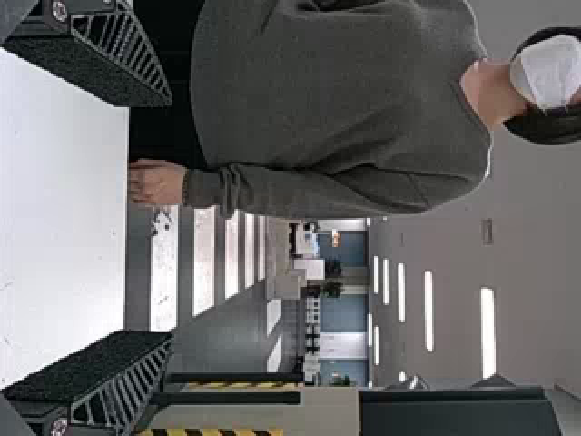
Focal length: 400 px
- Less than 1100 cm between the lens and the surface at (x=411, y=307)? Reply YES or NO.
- YES
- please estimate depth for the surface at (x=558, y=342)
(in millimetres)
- The camera is 2666 mm from the surface at (x=558, y=342).
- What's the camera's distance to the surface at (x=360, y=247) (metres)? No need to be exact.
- That's 13.75 m.
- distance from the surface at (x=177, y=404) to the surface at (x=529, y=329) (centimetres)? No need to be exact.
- Roughly 271 cm.
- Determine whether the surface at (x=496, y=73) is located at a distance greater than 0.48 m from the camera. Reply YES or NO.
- YES
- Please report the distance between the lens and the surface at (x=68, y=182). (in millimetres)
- It's 482 mm away.
